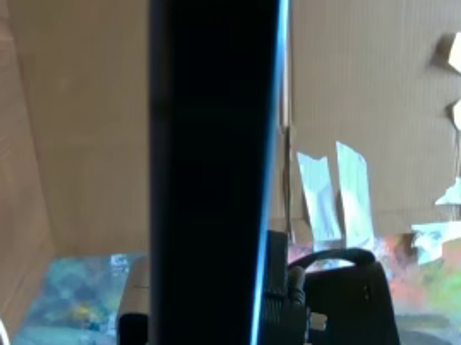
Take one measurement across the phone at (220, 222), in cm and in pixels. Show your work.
Physical size: about 1.0 cm
Edge pixels: (152, 221), (267, 223)
Size in pixels = sqrt((267 - 152)^2 + (223 - 221)^2) = 115 px
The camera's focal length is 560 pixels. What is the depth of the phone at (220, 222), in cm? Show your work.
Depth = focal length * physical size / size in pixels = 560 * 1.0 / 115 = 4.9 cm
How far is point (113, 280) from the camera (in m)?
1.078
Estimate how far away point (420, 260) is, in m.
1.057
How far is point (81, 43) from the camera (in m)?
0.909
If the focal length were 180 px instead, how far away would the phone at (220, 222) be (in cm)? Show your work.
Depth = focal length * physical size / size in pixels = 180 * 1.0 / 115 = 1.6 cm
